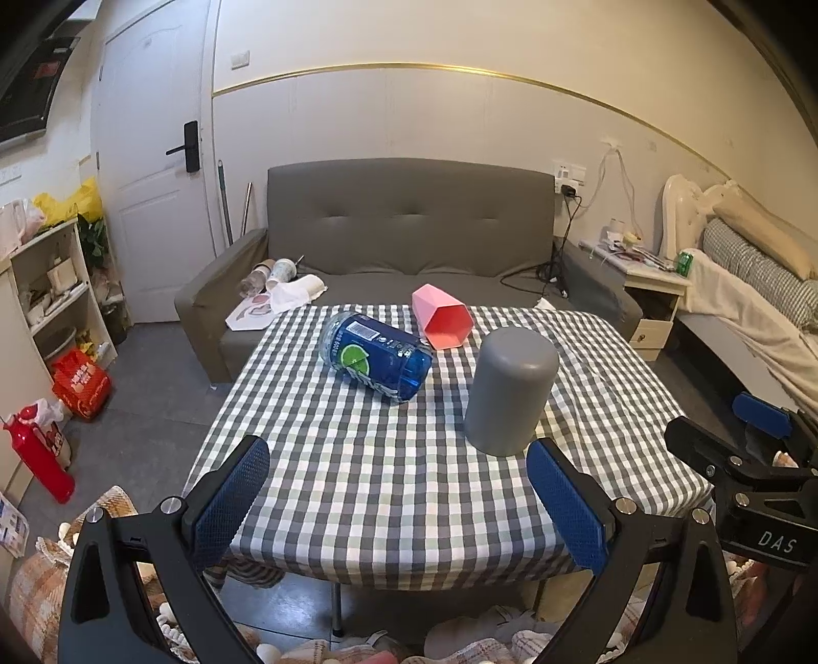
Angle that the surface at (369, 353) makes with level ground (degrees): 55
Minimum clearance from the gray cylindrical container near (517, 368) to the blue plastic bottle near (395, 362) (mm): 63
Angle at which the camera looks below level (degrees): 31
